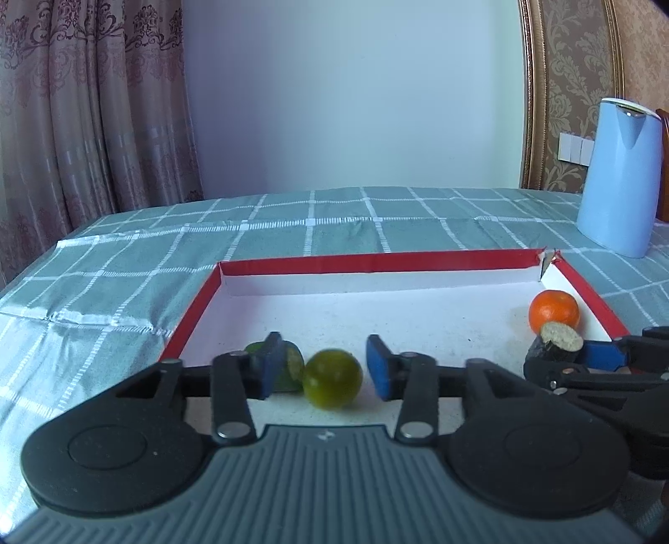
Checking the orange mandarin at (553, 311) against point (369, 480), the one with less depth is point (369, 480).
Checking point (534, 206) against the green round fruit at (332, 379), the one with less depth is the green round fruit at (332, 379).
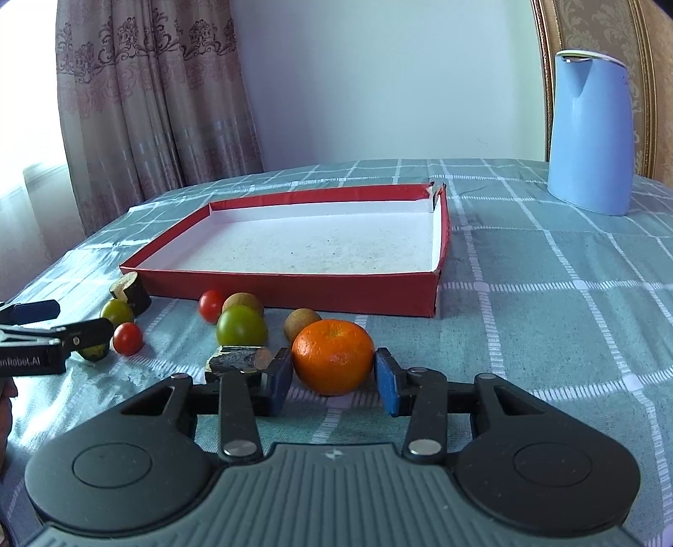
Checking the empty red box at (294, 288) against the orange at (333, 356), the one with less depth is the orange.
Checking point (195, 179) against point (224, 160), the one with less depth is point (195, 179).
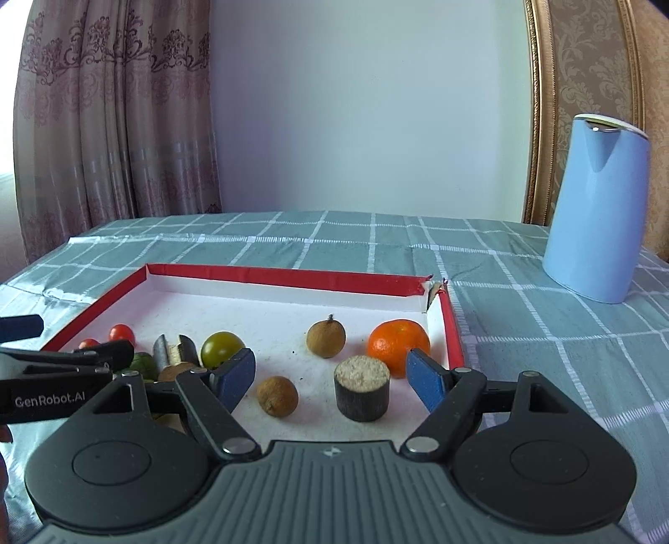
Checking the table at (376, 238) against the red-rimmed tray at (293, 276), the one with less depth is the red-rimmed tray.
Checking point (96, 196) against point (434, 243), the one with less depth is point (434, 243).
